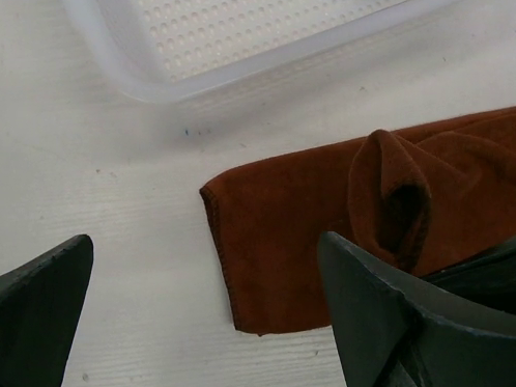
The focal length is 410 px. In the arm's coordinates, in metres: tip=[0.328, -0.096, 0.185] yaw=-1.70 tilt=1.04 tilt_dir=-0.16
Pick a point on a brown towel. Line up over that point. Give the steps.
Brown towel: pixel (278, 199)
Spot straight below the gripper: (201, 246)
Offset right in the picture ≈ 0.061 m
Offset up in the picture ≈ 0.038 m
Picture right, in the arm's axes = (cos(yaw), sin(yaw)) = (cos(-1.70), sin(-1.70)) = (-0.129, -0.992)
Picture up, in the arm's axes = (-sin(yaw), cos(yaw)) = (0.992, -0.129)
Move = offset right × picture right + offset up × picture up = 0.061 × (-0.129, -0.992) + 0.038 × (0.992, -0.129) = (0.030, -0.065) m
Goal = tip + move = (0.328, -0.096) + (0.030, -0.065) = (0.358, -0.161) m
Length of the move = √(0.030² + (-0.065)²) = 0.072 m
Lined up already (within 0.02 m)? 0.072 ≥ 0.02, so no
